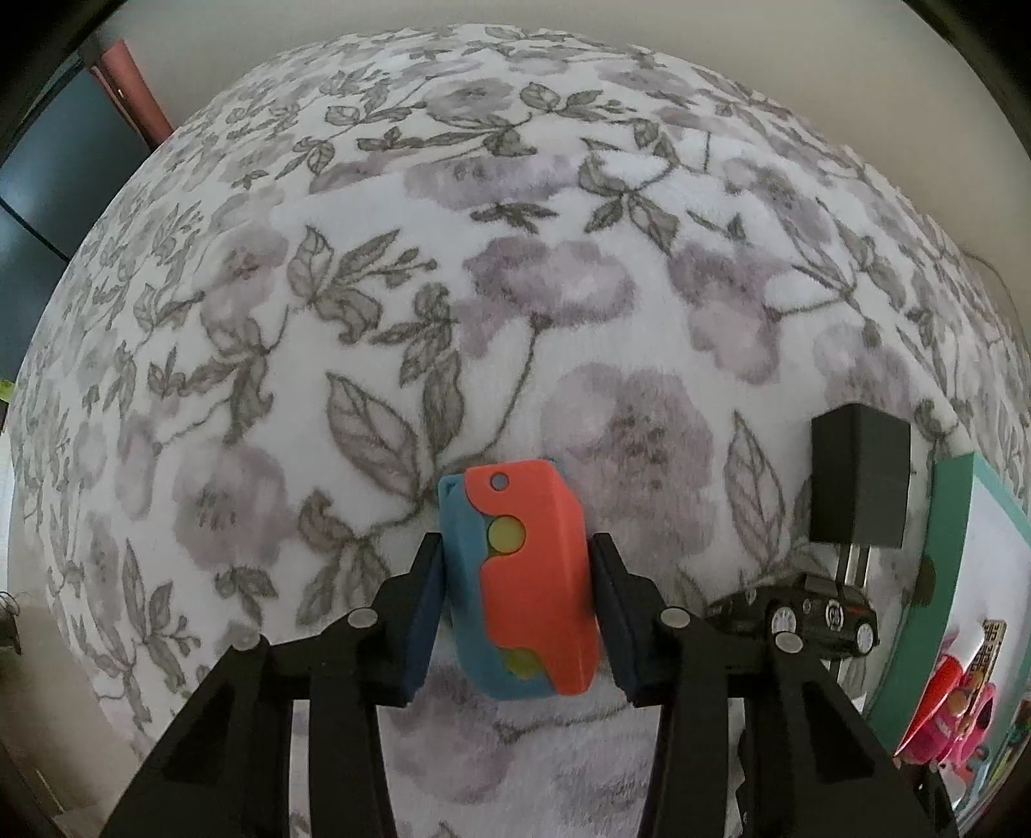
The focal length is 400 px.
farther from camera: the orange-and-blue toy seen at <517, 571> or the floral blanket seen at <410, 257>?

floral blanket

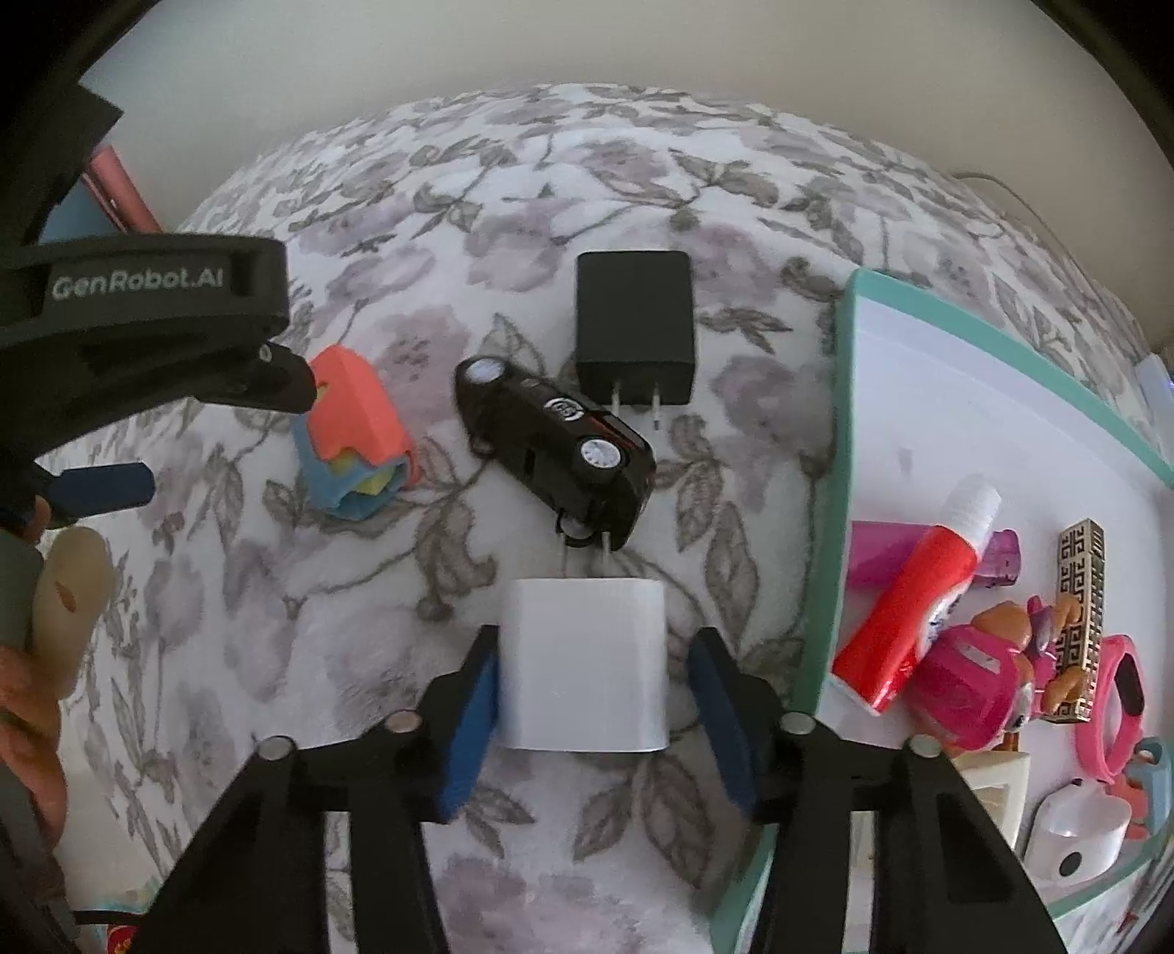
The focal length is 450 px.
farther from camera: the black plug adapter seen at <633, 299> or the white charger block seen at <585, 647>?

black plug adapter

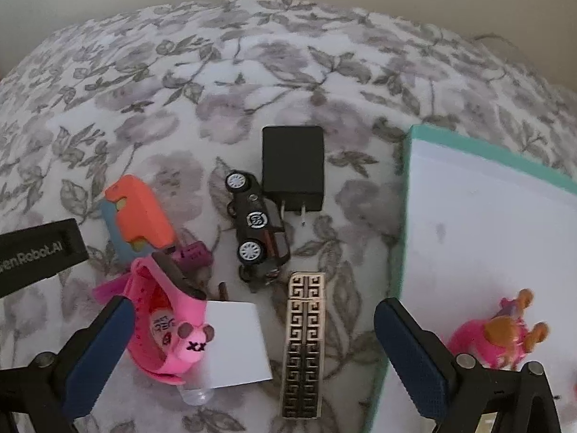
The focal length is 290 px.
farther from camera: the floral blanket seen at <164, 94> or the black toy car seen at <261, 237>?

floral blanket

